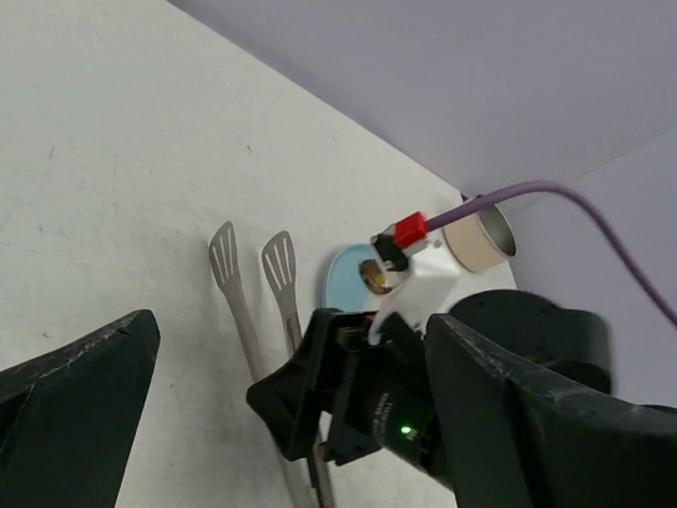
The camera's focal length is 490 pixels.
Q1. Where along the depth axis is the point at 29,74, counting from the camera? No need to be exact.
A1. 39 centimetres.

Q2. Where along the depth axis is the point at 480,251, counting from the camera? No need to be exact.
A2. 77 centimetres.

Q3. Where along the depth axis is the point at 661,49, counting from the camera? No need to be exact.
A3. 72 centimetres.

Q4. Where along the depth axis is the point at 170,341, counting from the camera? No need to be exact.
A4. 37 centimetres.

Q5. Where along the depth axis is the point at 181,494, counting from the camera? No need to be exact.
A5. 33 centimetres.

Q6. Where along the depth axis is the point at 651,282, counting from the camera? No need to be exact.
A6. 81 centimetres.

